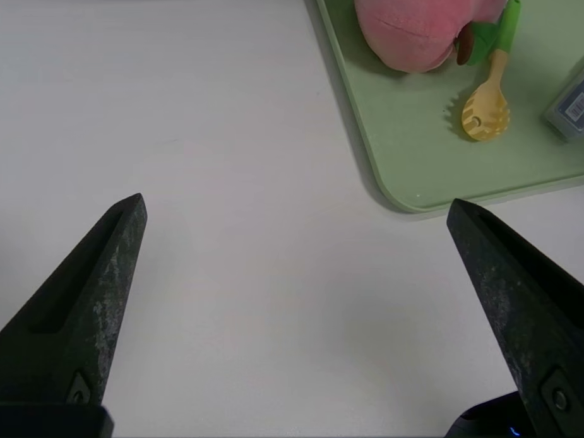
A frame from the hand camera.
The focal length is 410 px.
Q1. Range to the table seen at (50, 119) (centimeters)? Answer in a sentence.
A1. Relative to the camera, the table seen at (50, 119) sits at a depth of 27.8 centimeters.

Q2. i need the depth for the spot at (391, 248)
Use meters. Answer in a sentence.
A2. From the lens, the spot at (391, 248) is about 0.315 meters away.

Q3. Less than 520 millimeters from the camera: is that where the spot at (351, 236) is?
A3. Yes.

